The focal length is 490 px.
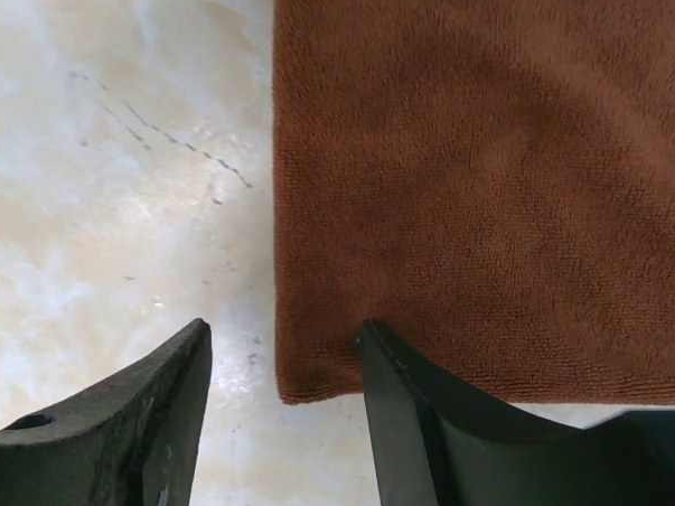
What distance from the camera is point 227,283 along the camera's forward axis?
0.169 meters

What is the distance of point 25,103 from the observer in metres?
0.152

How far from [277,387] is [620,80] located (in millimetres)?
151

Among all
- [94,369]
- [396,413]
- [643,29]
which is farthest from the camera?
[94,369]

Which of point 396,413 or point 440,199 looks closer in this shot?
point 396,413

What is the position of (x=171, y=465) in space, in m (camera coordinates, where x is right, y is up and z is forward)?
(-0.034, -0.044, 0.097)

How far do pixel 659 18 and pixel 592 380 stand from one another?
0.374 feet

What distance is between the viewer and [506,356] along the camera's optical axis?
16.7 centimetres

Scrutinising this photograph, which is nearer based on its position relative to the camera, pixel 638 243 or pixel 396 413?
pixel 396 413

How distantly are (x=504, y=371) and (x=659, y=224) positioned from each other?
0.069m

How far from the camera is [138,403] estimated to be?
80 millimetres

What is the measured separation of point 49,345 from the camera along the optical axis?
0.171 m

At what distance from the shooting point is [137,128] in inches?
6.12

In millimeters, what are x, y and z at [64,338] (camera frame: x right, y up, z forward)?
(-101, -32, 170)

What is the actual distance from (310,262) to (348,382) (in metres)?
0.044

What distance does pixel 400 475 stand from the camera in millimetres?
95

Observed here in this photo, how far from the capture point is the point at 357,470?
7.44 inches

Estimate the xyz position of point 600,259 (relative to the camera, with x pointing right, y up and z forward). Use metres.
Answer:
(0.086, -0.002, 0.164)

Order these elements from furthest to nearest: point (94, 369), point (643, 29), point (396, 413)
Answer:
point (94, 369)
point (643, 29)
point (396, 413)

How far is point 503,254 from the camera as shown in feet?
0.530

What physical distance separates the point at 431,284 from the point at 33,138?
141mm

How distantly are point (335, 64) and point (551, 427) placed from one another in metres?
0.118

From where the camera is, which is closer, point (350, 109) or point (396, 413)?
point (396, 413)
